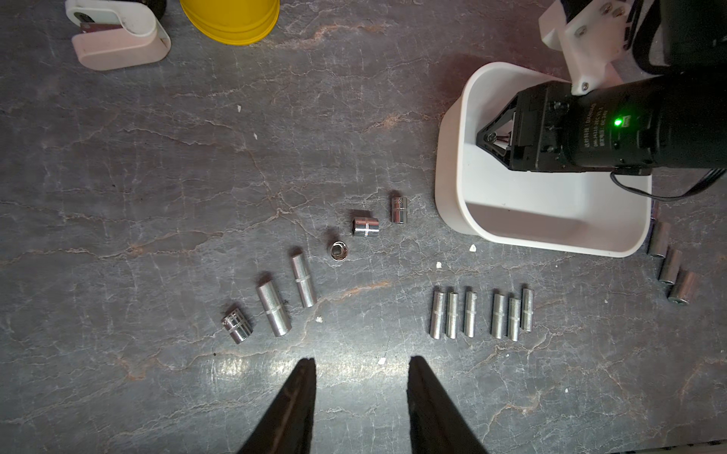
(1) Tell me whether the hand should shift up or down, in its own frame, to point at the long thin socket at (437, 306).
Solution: down
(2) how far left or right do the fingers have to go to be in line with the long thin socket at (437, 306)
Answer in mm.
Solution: right by 85 mm
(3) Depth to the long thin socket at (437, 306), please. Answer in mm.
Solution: 281 mm
